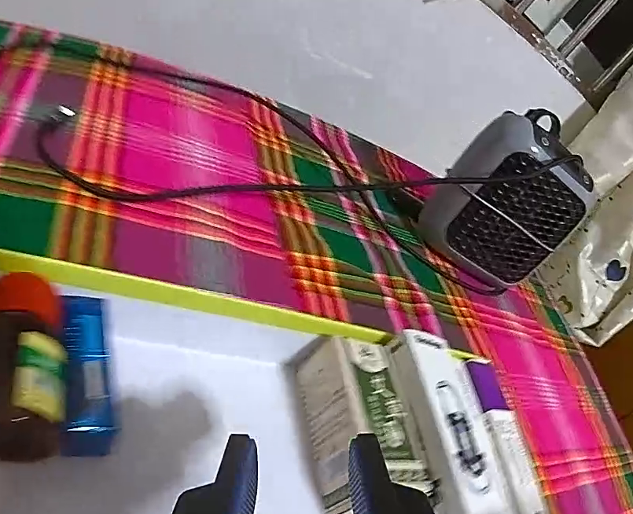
Operator: checking depth order, point <104, 396> or point <462, 233> nearer the camera?
Robot: Point <104, 396>.
Operator: Depth to point <533, 299>, please.
Robot: 0.461 m.
Operator: Where along the depth axis is point <96, 491>, counting from the camera?
Robot: 0.131 m.
